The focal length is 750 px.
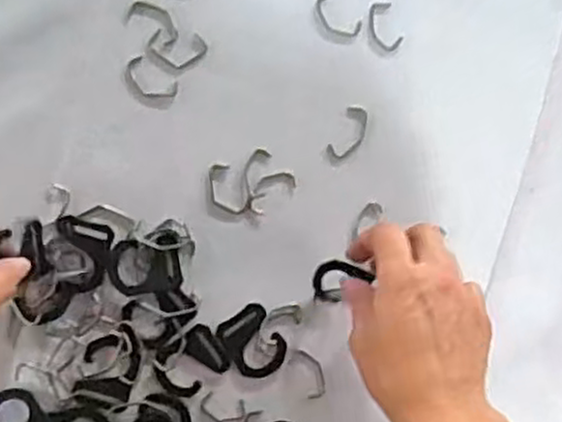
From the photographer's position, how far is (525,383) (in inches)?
19.94

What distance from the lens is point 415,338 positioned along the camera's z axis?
1.244 feet

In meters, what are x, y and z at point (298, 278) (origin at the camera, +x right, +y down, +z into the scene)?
(0.011, 0.043, 0.477)

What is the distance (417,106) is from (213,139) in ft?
0.454

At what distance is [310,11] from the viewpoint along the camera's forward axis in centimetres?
48.6

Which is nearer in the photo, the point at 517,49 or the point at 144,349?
the point at 144,349

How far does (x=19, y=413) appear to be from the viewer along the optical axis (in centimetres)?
43.3

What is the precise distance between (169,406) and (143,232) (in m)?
0.108

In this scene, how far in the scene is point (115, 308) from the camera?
44.9 centimetres

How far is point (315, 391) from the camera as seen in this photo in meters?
0.476

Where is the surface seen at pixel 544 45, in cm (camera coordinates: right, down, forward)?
(17.7, -11.1, 52.4)

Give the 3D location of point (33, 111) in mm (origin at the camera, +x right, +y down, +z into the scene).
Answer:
(-149, -59, 447)

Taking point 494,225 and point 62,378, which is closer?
point 62,378

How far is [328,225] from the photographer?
1.589ft

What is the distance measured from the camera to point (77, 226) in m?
0.444

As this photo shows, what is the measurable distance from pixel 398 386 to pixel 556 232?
210 mm

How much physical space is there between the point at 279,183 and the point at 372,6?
13.1 centimetres

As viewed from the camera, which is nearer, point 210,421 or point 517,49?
point 210,421

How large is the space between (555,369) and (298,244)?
200 millimetres

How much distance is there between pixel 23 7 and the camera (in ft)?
1.477

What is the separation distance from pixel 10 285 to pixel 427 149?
278 mm
